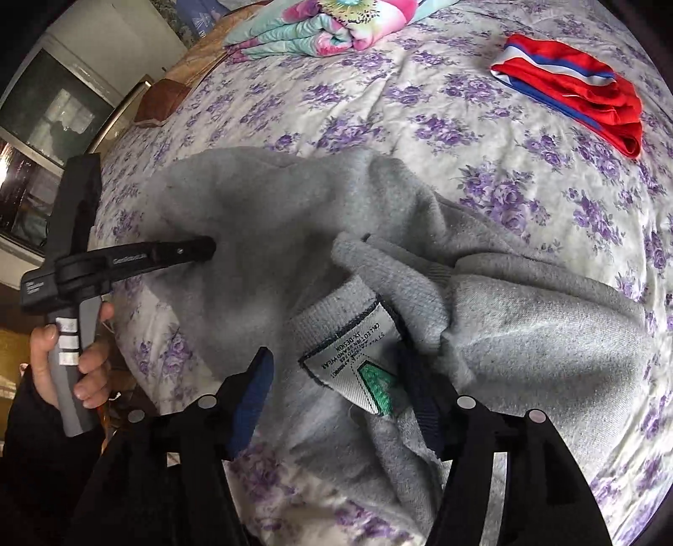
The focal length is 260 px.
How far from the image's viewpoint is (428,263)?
14.5cm

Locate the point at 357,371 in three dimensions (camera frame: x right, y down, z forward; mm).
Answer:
(9, 39, 116)

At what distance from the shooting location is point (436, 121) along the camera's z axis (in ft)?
0.666

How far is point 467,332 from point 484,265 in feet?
0.137

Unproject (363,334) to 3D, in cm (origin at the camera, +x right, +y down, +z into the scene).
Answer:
(1.2, 2.3, 11.9)

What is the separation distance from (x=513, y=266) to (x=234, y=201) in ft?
0.701

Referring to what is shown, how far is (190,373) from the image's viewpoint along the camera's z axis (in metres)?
0.212

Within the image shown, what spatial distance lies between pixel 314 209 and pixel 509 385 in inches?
6.32

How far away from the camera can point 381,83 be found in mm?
240

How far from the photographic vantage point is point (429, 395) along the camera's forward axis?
8.1cm

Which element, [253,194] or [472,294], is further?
[253,194]

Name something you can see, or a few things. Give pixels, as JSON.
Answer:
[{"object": "window", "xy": [38, 139]}, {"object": "floral pillow", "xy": [311, 21]}]

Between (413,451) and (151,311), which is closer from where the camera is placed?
(413,451)

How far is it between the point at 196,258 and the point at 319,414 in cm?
15.6

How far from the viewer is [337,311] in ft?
0.397

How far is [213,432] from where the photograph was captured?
63 millimetres

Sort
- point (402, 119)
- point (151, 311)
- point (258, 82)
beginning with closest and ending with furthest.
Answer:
point (402, 119)
point (151, 311)
point (258, 82)

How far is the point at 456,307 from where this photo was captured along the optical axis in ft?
0.344
